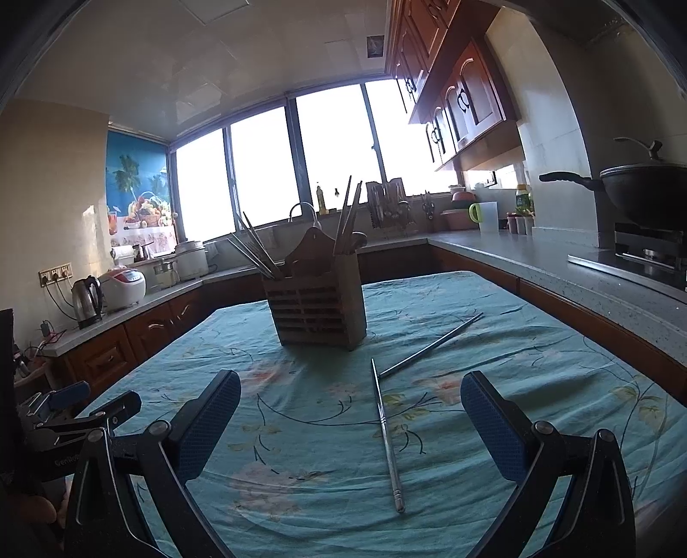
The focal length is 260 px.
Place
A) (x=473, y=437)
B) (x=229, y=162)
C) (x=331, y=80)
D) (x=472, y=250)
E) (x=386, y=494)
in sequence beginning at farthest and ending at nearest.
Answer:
(x=229, y=162)
(x=331, y=80)
(x=472, y=250)
(x=473, y=437)
(x=386, y=494)

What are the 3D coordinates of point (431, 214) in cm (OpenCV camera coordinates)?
(56.3, -54.5, 169.3)

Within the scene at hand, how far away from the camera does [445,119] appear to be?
48.86 inches

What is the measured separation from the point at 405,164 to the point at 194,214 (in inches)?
78.98

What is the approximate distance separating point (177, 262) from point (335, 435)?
6.762ft

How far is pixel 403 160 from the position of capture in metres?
1.948

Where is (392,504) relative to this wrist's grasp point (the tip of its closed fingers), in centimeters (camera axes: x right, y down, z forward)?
(2.8, 10.2, 0.3)

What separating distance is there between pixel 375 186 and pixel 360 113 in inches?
33.31

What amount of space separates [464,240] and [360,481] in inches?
41.13

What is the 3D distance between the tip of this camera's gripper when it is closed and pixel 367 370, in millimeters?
197

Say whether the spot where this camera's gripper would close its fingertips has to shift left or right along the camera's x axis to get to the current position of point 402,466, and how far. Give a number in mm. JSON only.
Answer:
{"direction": "right", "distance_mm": 39}

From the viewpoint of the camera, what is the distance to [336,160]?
78.56 inches

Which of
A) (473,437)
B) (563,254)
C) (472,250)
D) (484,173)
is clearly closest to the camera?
(473,437)

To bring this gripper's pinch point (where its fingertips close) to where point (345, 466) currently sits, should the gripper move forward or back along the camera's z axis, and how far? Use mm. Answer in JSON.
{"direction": "forward", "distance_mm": 46}

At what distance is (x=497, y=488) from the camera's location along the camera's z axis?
11.9cm

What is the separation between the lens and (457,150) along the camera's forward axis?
1.230 m

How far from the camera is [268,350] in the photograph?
43.1cm

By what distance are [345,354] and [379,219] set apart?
1.489m

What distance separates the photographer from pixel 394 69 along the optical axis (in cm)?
151.6

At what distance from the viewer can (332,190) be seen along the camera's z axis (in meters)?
1.967

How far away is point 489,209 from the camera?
1178 mm

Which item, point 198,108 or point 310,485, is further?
point 198,108

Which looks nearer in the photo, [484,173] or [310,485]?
[310,485]

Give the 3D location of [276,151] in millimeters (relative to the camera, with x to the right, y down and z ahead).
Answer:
(-631, -1252, 2011)

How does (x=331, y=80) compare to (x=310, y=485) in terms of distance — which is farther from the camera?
(x=331, y=80)

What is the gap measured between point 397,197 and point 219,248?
1512 millimetres

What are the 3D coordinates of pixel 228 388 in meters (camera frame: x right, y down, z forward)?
(-0.047, 0.037, 0.092)
